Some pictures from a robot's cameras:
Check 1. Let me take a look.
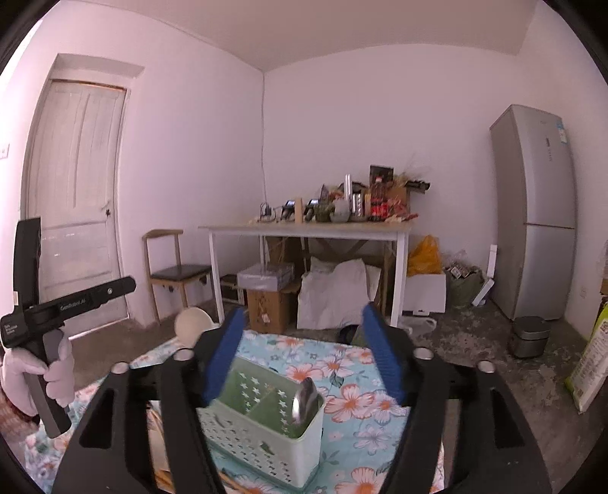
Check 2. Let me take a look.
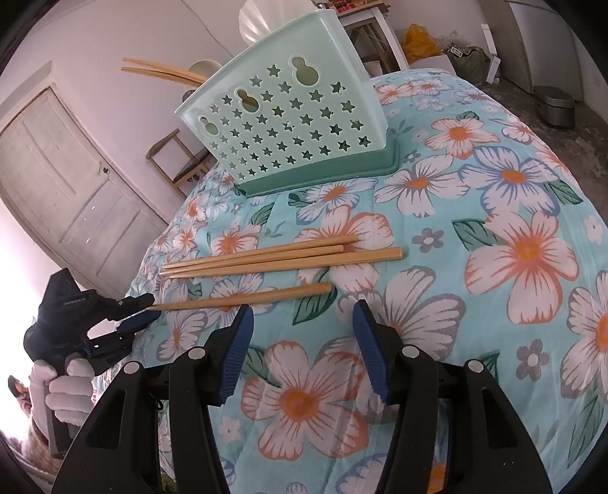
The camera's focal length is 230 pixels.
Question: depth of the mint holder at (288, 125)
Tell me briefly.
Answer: I'd say 0.18 meters.

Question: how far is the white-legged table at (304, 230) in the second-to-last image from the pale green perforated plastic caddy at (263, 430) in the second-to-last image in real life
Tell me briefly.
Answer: About 0.97 meters, straight-line.

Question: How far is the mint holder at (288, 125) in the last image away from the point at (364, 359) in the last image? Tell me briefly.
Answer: I'd say 0.18 meters.

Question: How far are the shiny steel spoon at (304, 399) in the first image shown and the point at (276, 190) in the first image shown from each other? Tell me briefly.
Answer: Straight line: 2.60 meters.

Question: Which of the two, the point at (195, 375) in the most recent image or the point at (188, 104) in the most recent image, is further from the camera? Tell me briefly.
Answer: I'd go with the point at (188, 104) in the most recent image.

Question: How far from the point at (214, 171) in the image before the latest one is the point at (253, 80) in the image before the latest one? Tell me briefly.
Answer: That's roughly 1.45 meters.

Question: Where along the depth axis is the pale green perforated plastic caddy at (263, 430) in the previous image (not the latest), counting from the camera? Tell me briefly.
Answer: Looks like 0.14 meters.

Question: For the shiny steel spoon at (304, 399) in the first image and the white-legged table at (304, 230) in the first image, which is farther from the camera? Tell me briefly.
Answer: The white-legged table is deeper.

